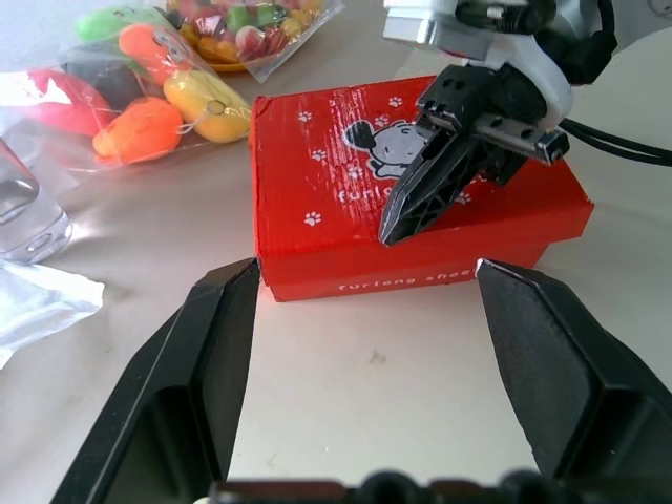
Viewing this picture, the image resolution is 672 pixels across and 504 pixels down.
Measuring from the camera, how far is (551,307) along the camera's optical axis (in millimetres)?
72

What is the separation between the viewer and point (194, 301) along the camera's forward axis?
7.3 cm

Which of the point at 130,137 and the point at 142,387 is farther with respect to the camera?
the point at 130,137

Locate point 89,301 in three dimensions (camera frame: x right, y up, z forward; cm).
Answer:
(-17.1, -3.3, 28.0)

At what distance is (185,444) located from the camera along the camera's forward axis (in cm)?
6.4

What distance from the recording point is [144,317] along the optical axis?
0.281 meters

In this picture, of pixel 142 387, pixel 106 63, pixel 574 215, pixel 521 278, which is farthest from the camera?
pixel 106 63

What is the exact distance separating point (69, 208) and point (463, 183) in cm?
31.3

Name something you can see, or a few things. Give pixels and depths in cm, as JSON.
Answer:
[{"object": "lid", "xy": [324, 168], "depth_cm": 26.1}]

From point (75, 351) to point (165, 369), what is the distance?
0.849 feet

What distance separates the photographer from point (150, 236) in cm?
32.1

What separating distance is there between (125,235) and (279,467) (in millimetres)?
212

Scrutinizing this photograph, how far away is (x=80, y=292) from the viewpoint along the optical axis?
11.11 inches

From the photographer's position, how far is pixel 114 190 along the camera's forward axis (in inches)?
13.67

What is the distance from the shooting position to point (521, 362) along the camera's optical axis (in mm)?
81

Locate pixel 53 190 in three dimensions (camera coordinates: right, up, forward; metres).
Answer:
(-0.218, 0.048, 0.310)

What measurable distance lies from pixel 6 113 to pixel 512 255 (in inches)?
14.59

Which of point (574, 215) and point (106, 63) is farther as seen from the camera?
point (106, 63)
